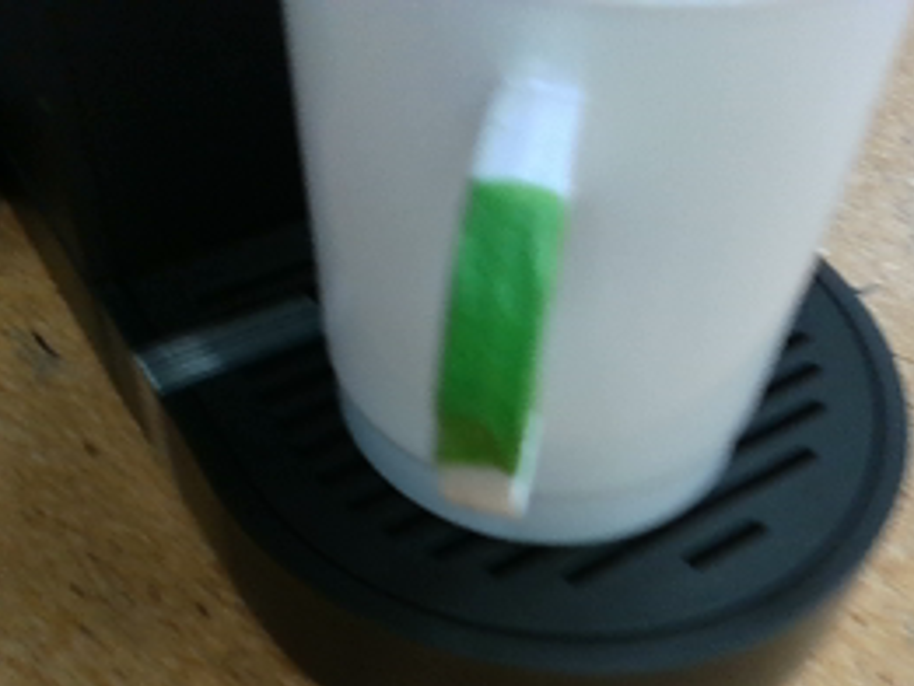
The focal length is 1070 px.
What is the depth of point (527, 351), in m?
0.08
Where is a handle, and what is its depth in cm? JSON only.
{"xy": [520, 183], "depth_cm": 8.4}
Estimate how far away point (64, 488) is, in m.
0.19
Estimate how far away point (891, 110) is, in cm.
28.5
